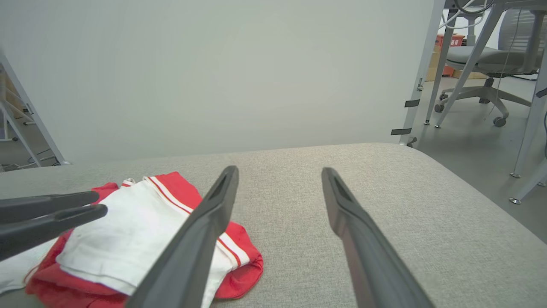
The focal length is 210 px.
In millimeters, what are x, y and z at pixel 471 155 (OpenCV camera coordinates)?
(1102, 16, 1126)

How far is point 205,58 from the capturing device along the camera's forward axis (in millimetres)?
571

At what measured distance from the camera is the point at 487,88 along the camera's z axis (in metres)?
1.479

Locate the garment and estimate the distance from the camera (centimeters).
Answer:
[128,231], 18.0 centimeters

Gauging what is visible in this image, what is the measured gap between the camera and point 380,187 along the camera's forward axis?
32.0cm

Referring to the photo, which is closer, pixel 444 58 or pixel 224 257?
pixel 224 257

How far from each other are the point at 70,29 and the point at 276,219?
0.730 metres

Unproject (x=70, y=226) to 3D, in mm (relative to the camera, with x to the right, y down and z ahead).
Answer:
(-146, 53, 145)

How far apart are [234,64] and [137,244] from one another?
0.519 m

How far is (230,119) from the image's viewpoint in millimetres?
656

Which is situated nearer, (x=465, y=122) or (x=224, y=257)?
(x=224, y=257)

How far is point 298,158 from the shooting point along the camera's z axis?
0.417 metres

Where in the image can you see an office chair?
(483, 60)

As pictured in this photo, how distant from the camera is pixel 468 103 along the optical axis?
1794mm

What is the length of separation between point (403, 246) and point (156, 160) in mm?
452

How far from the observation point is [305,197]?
303 millimetres

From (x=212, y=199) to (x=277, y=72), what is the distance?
567 millimetres

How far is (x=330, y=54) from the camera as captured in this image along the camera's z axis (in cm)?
57.3

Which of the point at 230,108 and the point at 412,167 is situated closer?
the point at 412,167
